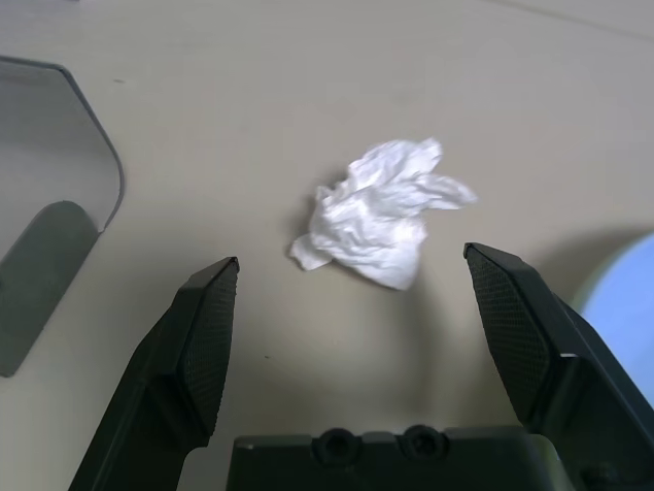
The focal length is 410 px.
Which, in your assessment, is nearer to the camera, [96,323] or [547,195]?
[96,323]

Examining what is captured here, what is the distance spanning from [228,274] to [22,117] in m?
0.11

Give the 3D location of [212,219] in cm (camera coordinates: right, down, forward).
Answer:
(-4.1, -0.9, 14.4)

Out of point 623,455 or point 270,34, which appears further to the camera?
point 270,34

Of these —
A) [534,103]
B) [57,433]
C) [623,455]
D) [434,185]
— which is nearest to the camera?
[623,455]

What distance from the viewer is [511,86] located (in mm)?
203

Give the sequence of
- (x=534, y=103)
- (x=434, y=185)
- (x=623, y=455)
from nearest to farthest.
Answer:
(x=623, y=455) < (x=434, y=185) < (x=534, y=103)

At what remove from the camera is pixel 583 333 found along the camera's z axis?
81 mm

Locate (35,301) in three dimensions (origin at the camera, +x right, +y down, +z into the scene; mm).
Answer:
(-88, 17, 119)

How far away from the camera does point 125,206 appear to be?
0.473ft

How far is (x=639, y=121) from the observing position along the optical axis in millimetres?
193

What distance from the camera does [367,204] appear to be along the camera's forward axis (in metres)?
0.13

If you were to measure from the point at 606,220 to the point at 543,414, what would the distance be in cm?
10.4

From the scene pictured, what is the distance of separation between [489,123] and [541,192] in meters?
0.04

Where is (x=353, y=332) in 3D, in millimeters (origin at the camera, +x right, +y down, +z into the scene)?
(8, 26, 123)

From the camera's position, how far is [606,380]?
0.07 meters

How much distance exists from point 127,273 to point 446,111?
15.1cm

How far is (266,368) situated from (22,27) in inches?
8.85

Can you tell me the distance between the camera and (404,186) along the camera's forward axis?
0.433 ft

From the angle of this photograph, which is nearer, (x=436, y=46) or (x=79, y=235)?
(x=79, y=235)

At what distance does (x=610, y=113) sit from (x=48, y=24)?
0.950ft

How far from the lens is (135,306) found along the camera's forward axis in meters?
0.12

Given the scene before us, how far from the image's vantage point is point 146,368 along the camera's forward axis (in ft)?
0.25
